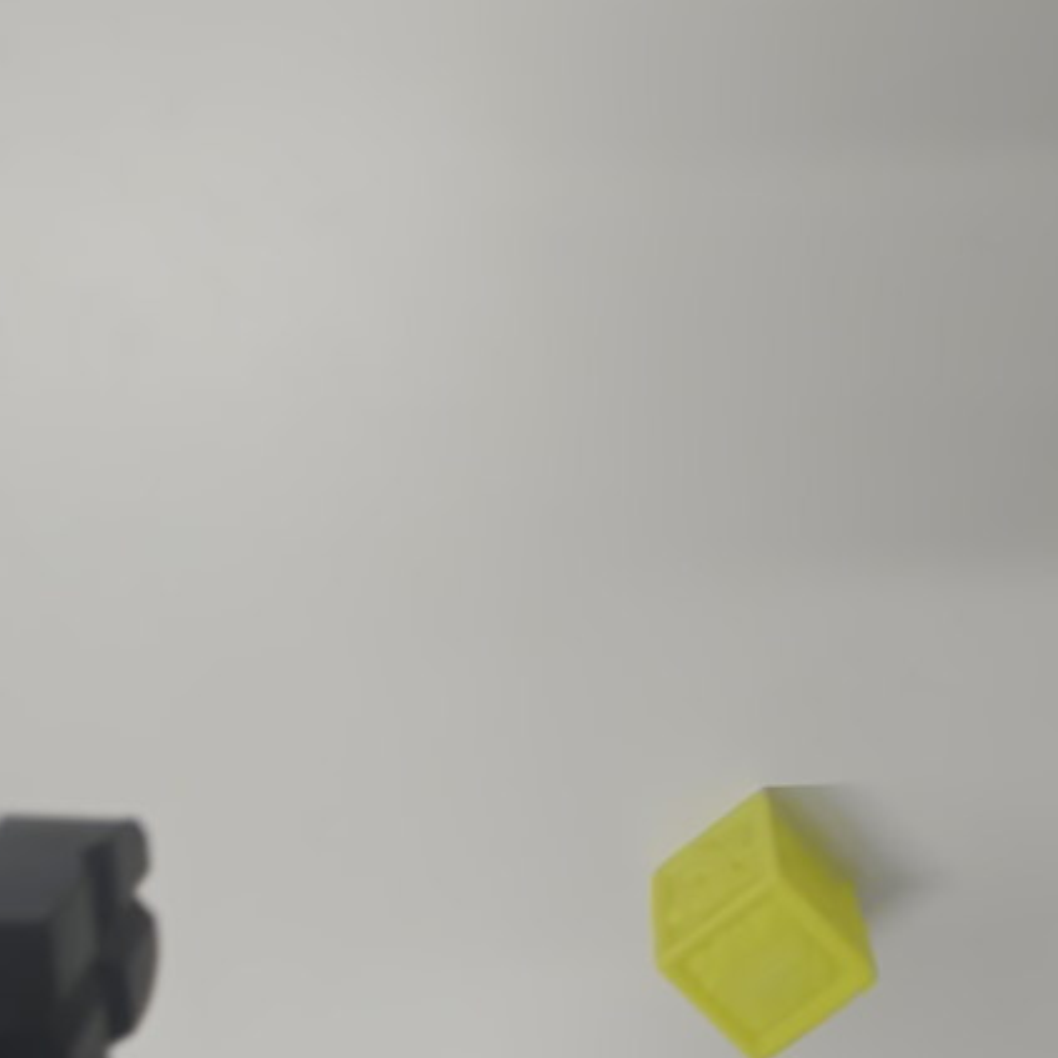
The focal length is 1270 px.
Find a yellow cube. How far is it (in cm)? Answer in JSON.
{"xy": [760, 936], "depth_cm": 42.5}
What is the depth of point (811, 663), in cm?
44.9
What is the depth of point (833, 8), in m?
0.381
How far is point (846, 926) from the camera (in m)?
0.438
